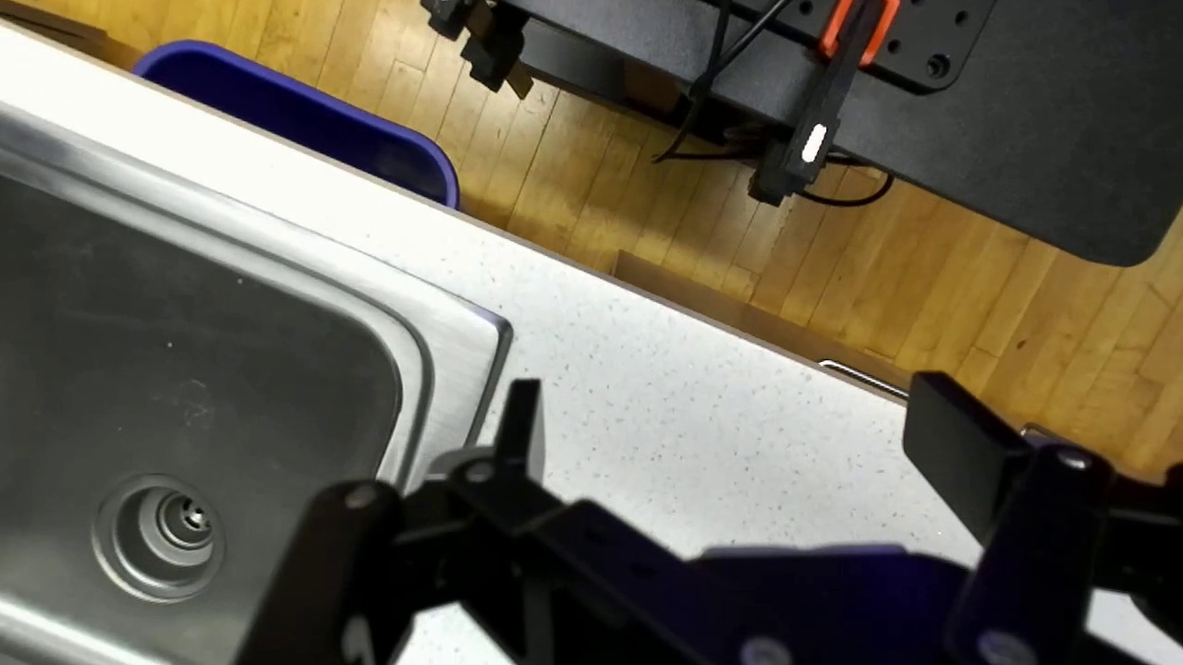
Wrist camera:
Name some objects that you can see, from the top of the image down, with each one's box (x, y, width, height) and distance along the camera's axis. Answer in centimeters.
- dark blue plastic bin: [132, 41, 326, 167]; 78.9 cm
- stainless steel sink: [0, 109, 509, 554]; 54.2 cm

